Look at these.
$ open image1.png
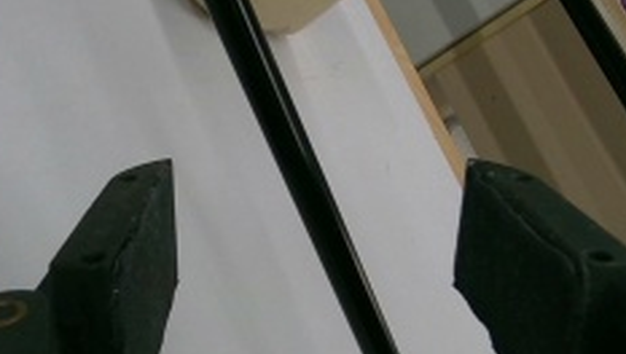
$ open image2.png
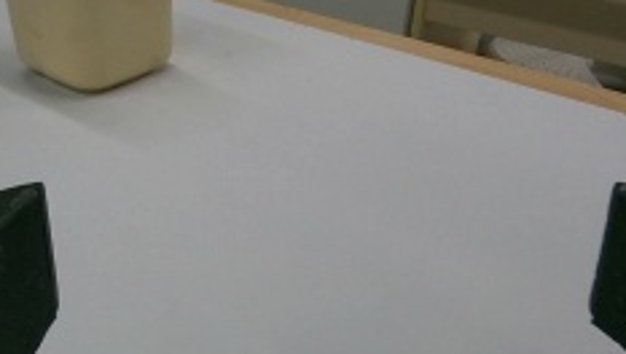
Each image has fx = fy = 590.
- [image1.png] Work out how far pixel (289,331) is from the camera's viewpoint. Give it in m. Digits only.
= 0.213
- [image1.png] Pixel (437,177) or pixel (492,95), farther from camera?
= pixel (492,95)
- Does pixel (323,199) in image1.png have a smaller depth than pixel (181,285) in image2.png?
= yes
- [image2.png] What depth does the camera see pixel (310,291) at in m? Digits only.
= 0.219
